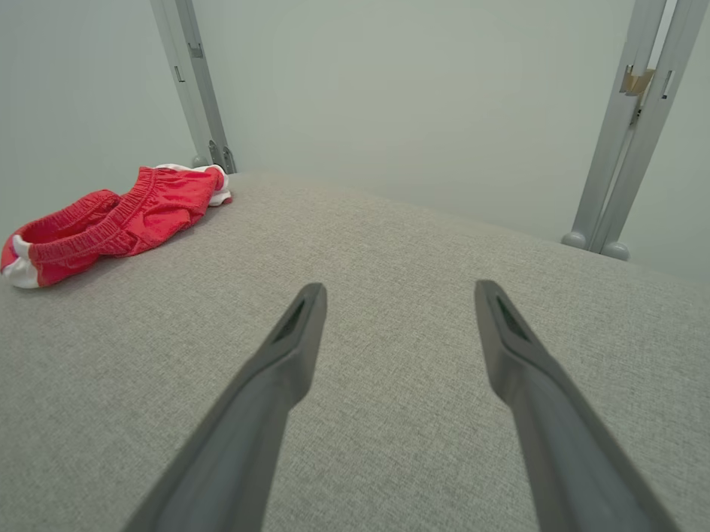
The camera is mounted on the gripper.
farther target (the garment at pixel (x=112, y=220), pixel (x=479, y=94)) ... Pixel (x=479, y=94).
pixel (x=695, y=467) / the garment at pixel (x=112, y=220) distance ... 48.3 centimetres.
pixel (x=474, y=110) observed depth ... 62.6 centimetres.
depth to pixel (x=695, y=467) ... 17.0 centimetres.
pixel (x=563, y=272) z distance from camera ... 31.5 centimetres.
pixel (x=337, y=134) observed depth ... 84.7 centimetres.
